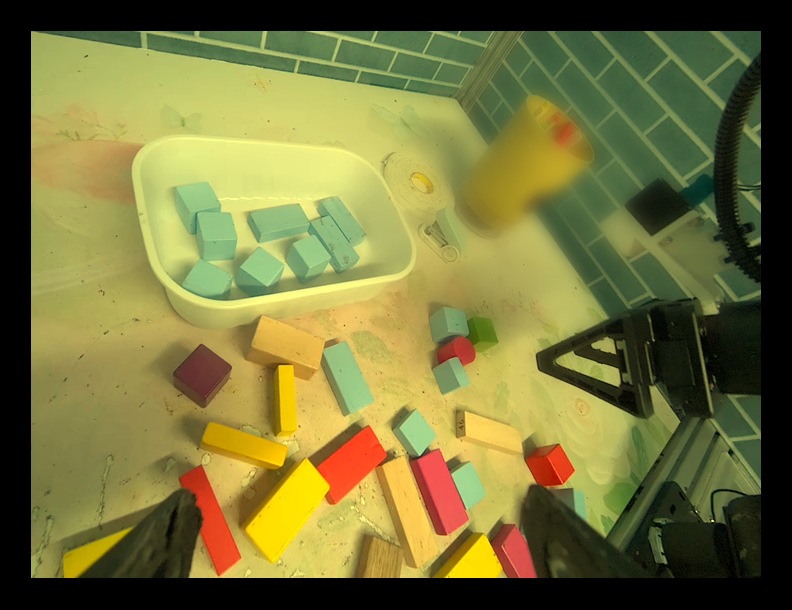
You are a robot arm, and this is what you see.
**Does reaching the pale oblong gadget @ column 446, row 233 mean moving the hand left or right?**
Right.

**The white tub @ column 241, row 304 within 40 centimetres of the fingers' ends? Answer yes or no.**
Yes.

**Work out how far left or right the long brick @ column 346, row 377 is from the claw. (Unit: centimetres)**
1.1 centimetres to the left.

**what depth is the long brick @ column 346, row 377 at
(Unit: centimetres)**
30.5 centimetres.

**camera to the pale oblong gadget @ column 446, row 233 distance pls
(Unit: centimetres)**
44.0 centimetres.

